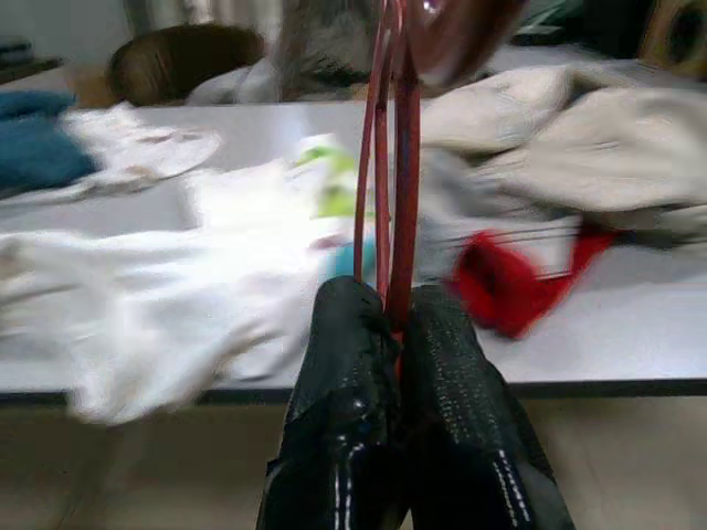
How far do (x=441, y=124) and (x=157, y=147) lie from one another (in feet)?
1.377

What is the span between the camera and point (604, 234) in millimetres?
382

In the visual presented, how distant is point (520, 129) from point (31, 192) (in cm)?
55.2

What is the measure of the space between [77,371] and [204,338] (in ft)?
0.311

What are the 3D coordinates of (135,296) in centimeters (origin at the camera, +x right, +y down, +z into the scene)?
(-13.8, 2.1, 28.2)

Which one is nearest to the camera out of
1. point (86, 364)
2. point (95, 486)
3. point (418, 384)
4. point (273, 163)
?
point (418, 384)

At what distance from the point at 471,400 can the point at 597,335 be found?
0.954ft

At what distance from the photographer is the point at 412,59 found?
2.58 inches

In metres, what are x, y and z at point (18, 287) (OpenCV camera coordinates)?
(-0.224, 0.016, 0.297)

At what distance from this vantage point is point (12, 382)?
0.282m

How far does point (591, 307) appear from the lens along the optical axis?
32.9 centimetres

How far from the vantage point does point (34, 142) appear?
52.8 centimetres

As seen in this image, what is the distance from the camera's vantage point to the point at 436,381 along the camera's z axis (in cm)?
6.4

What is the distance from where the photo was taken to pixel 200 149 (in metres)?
0.637

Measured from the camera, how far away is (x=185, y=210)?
0.483 m

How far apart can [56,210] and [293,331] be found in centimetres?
38.0

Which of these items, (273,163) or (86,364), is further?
(273,163)

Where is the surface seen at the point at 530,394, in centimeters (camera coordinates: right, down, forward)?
(11.5, 8.4, 28.4)

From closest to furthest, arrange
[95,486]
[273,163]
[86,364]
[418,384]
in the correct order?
[418,384]
[86,364]
[273,163]
[95,486]

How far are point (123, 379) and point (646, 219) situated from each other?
1.325ft

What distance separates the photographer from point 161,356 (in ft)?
0.859

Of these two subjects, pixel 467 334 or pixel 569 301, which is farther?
pixel 569 301

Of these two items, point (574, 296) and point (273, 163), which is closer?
point (574, 296)
